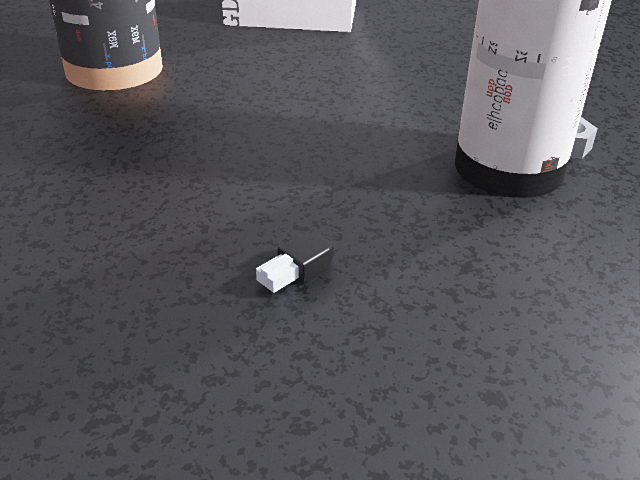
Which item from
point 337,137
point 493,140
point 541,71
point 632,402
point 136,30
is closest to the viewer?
point 632,402

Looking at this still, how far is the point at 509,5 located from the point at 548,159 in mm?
83

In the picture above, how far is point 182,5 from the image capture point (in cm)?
59.4

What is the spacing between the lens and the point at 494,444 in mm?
259

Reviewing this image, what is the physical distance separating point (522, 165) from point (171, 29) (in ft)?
1.01

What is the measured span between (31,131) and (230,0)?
196 mm

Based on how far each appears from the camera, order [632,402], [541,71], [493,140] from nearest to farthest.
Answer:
[632,402] < [541,71] < [493,140]

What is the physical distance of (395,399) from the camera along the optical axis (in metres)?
0.27

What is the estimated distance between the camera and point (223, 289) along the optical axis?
0.32 metres

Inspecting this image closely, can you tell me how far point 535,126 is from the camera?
356mm

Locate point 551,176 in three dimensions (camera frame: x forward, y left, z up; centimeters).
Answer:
(37.9, -12.1, 3.3)

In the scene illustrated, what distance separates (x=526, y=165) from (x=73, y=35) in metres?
0.29

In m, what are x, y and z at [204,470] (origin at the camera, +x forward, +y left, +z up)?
(0.249, 0.040, -0.079)

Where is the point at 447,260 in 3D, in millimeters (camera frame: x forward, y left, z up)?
(340, -60, -10)

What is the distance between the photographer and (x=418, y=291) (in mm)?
323

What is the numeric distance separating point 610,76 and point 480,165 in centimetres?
18.3

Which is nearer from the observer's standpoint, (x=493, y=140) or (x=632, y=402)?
(x=632, y=402)

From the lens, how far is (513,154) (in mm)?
367

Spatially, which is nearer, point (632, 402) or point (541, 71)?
point (632, 402)

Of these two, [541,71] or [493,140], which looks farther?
[493,140]

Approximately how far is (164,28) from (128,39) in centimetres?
10.4

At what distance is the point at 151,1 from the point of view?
1.526ft

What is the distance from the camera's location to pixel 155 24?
0.48 metres
